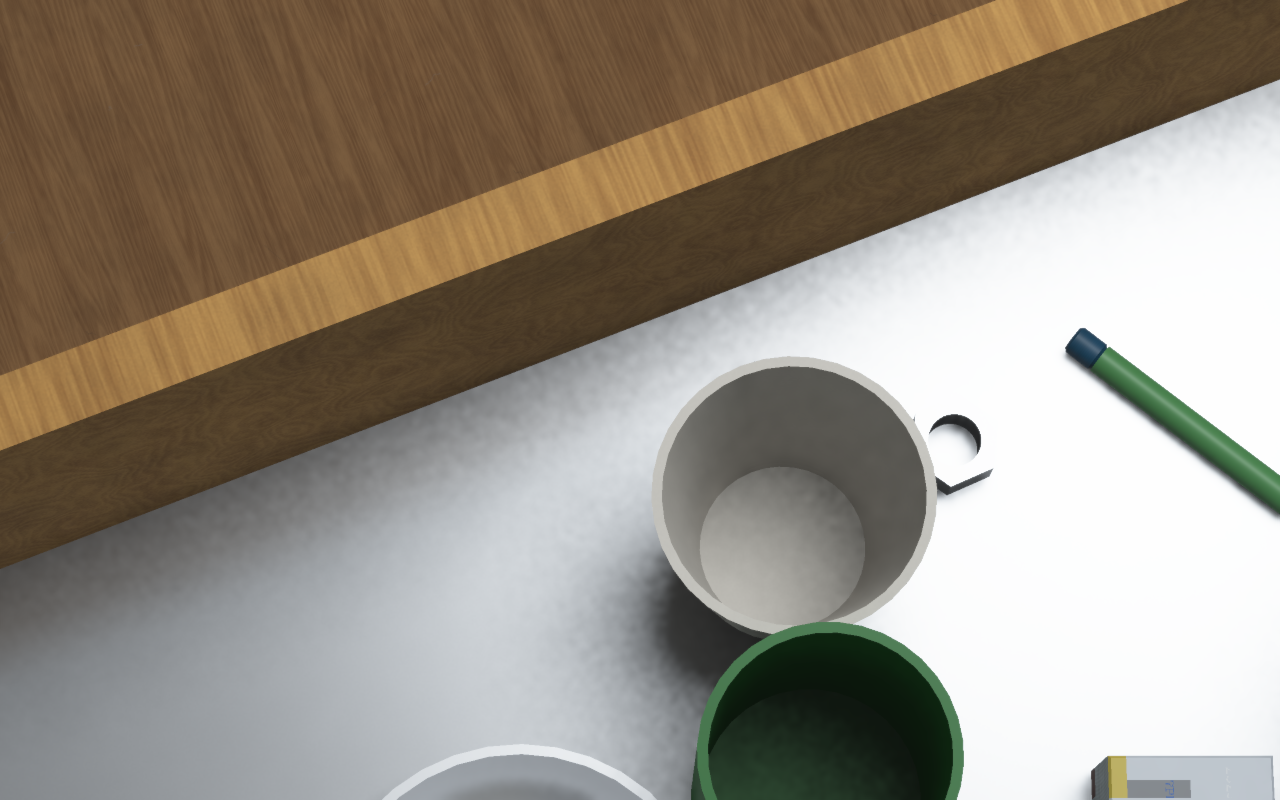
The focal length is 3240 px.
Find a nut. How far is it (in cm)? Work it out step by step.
Pixel: (978, 429)
Edge pixels: (948, 399), (976, 481)
Size in the image = √((976 − 948)² + (481 − 399)²) = 87 px
True size ≈ 2.7 cm
Depth = focal length × true size / size in the image = 3240 × 2.7 / 87 = 100.6 cm
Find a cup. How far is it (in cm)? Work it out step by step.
Pixel: (793, 495)
Edge pixels: (654, 517), (933, 470)
Size in the image = √((933 − 654)² + (517 − 470)²) = 283 px
True size ≈ 8.1 cm
Depth = focal length × true size / size in the image = 3240 × 8.1 / 283 = 92.7 cm
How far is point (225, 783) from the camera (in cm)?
99.1
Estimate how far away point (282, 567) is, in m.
1.01
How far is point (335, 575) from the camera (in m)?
1.01
